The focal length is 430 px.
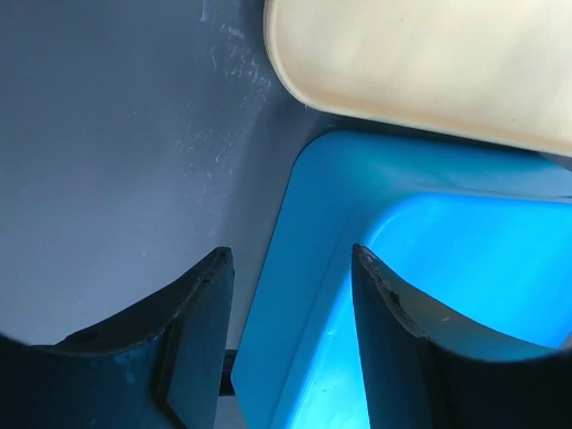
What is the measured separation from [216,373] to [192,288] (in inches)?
1.21

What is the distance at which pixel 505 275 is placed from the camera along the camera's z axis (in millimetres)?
194

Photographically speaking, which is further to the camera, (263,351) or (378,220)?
(263,351)

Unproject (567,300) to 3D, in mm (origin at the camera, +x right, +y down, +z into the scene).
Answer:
(154, 47, 234)

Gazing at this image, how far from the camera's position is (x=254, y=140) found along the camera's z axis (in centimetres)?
18.0

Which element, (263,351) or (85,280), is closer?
(85,280)

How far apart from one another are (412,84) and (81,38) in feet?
0.45

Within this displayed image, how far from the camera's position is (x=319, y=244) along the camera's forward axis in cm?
17.2

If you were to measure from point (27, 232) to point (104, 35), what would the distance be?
8.1 centimetres

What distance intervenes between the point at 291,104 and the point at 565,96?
0.17 meters

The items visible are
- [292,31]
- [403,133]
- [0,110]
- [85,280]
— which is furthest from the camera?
[403,133]

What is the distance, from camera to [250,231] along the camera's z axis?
0.682ft

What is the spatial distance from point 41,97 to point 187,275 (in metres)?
0.08

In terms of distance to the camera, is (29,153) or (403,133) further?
(403,133)

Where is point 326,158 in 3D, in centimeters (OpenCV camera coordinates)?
(1.7, -2.3, 17.8)

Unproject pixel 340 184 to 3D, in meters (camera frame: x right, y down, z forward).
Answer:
(0.021, -0.012, 0.166)

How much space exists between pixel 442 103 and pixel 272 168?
0.296ft

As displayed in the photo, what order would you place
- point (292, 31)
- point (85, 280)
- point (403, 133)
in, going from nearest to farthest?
1. point (292, 31)
2. point (85, 280)
3. point (403, 133)

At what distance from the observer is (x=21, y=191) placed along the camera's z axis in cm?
15.4

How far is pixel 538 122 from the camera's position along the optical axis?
0.805ft

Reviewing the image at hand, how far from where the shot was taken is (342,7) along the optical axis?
16.0 cm

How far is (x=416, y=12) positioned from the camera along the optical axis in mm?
174

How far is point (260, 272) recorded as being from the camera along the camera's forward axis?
22.6cm
